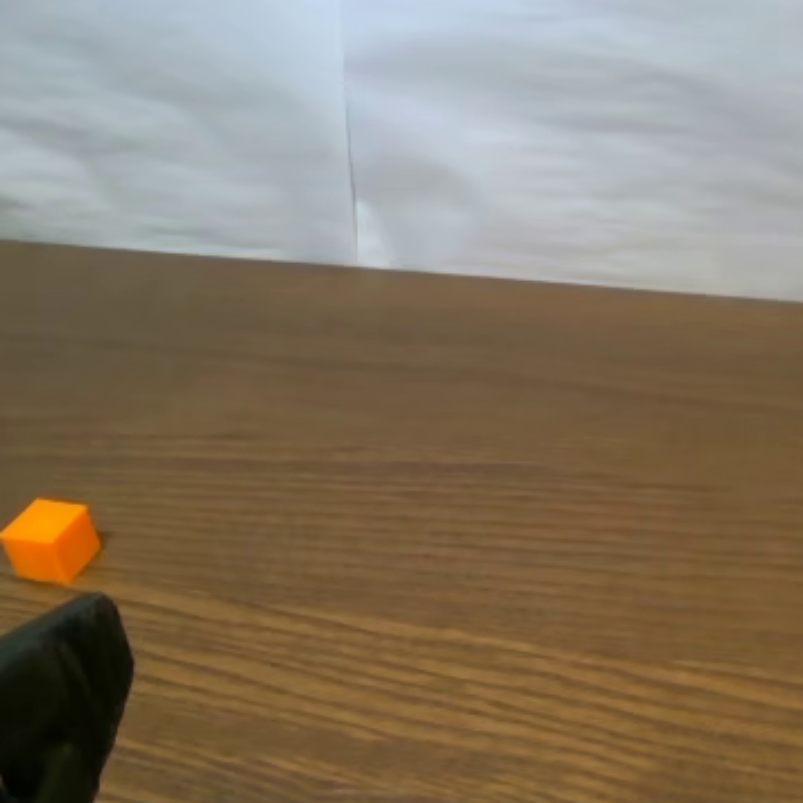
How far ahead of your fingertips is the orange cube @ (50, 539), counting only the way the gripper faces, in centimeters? That'd be 18.7cm.
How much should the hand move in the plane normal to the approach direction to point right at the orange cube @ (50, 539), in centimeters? Move 19.8cm to the left and 13.1cm down.
